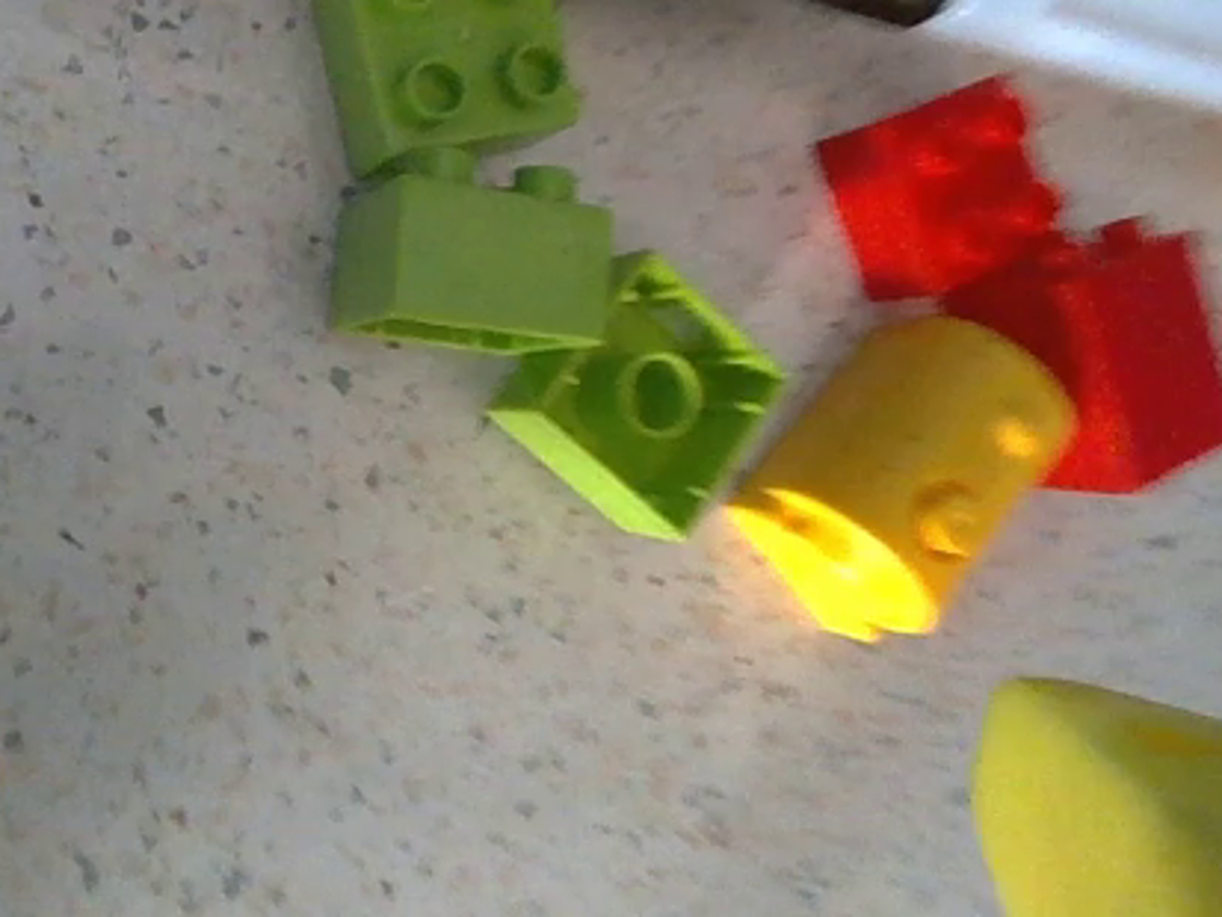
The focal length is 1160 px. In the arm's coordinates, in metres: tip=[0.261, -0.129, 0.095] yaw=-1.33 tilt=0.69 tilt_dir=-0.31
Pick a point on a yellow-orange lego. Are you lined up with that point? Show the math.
Yellow-orange lego: at (924, 439)
Where the gripper would land if lowered vertically: (255, 599)
Offset right in the image ≈ 0.101 m
Offset up in the image ≈ 0.022 m
Image right, in the arm's axes = (cos(yaw), sin(yaw)) = (cos(-1.33), sin(-1.33)) = (0.238, -0.971)
Image up, in the arm's axes = (-sin(yaw), cos(yaw)) = (0.971, 0.238)
Move = offset right · image right + offset up · image up = 0.101 · (0.238, -0.971) + 0.022 · (0.971, 0.238) = (0.045, -0.093) m
Target = tip + move = (0.261, -0.129) + (0.045, -0.093) = (0.306, -0.222) m
Length of the move = √(0.045² + (-0.093)²) = 0.103 m
Lined up (within 0.02 m)? 0.103 ≥ 0.02, so no
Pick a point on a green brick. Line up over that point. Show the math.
Green brick: at (439, 31)
Where the gripper would land if lowered vertically: (255, 599)
Offset right in the image ≈ 0.021 m
Offset up in the image ≈ 0.081 m
Image right, in the arm's axes = (cos(yaw), sin(yaw)) = (cos(-1.33), sin(-1.33)) = (0.238, -0.971)
Image up, in the arm's axes = (-sin(yaw), cos(yaw)) = (0.971, 0.238)
Move = offset right · image right + offset up · image up = 0.021 · (0.238, -0.971) + 0.081 · (0.971, 0.238) = (0.084, -0.001) m
Target = tip + move = (0.261, -0.129) + (0.084, -0.001) = (0.345, -0.130) m
Length of the move = √(0.084² + (-0.001)²) = 0.084 m
Lined up to begin with (within 0.02 m)? 0.084 ≥ 0.02, so no
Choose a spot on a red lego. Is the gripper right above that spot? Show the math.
Red lego: at (945, 202)
Where the gripper would land if lowered vertically: (255, 599)
Offset right in the image ≈ 0.113 m
Offset up in the image ≈ 0.063 m
Image right, in the arm's axes = (cos(yaw), sin(yaw)) = (cos(-1.33), sin(-1.33)) = (0.238, -0.971)
Image up, in the arm's axes = (-sin(yaw), cos(yaw)) = (0.971, 0.238)
Move = offset right · image right + offset up · image up = 0.113 · (0.238, -0.971) + 0.063 · (0.971, 0.238) = (0.088, -0.095) m
Target = tip + move = (0.261, -0.129) + (0.088, -0.095) = (0.349, -0.224) m
Length of the move = √(0.088² + (-0.095)²) = 0.129 m
Lined up (within 0.02 m)? 0.129 ≥ 0.02, so no
